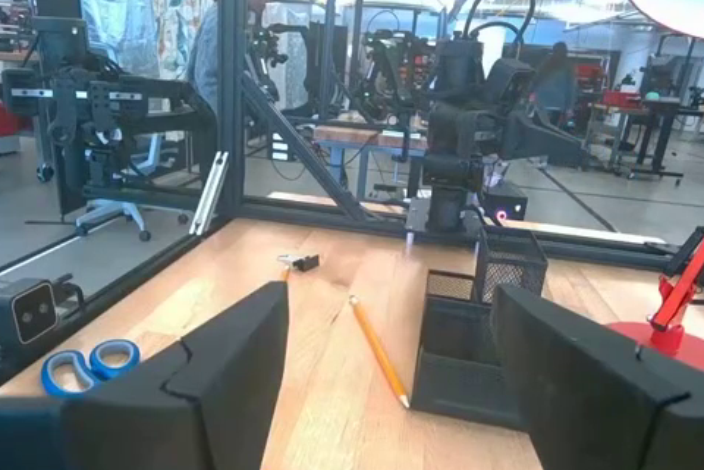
1. How far must the end effector travel sideways and vertically to aim directly at the blue-handled scissors? Give it in cm.
Translate 24.8 centimeters to the left and 19.0 centimeters down.
2. Depth to the blue-handled scissors, please. Give it in cm.
Close to 41.0 centimeters.
